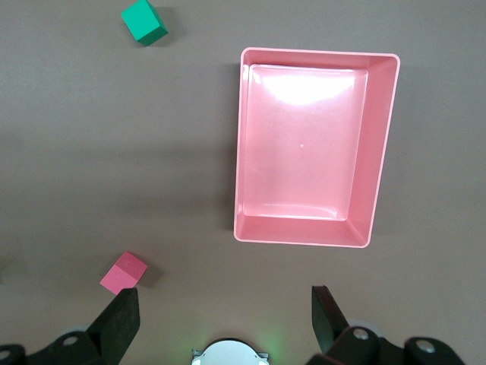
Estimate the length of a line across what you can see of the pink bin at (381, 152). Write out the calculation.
Actual size ≈ 32.5 cm
Edges: (310, 245), (320, 51)
Apparent size = √((320 − 310)² + (245 − 51)²) = 194 px
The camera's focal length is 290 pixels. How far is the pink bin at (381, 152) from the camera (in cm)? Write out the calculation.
Distance = focal length × actual size ÷ apparent size = 290 × 32.5 ÷ 194 = 48.6 cm
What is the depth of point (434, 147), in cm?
56.5
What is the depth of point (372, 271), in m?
0.64
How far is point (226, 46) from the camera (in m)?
0.53
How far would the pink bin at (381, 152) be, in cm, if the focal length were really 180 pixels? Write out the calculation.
Distance = focal length × actual size ÷ apparent size = 180 × 32.5 ÷ 194 = 30.2 cm
